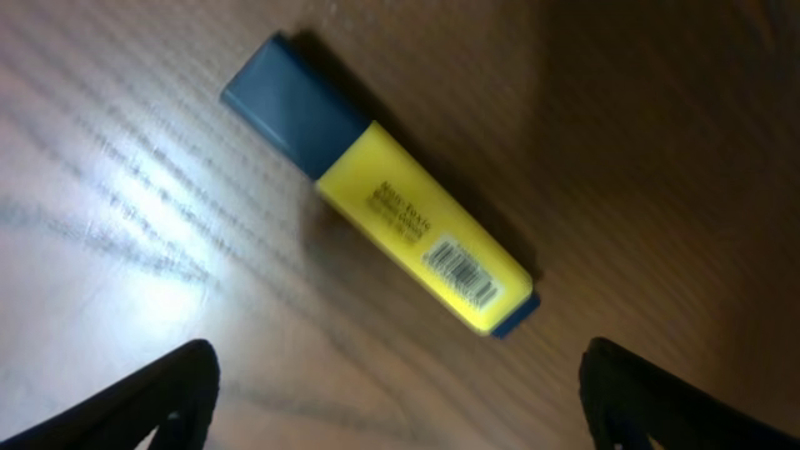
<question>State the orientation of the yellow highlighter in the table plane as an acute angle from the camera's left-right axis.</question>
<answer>45°</answer>
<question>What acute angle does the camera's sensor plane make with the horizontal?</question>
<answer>19°</answer>
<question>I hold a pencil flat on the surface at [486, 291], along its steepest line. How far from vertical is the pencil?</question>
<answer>87°</answer>
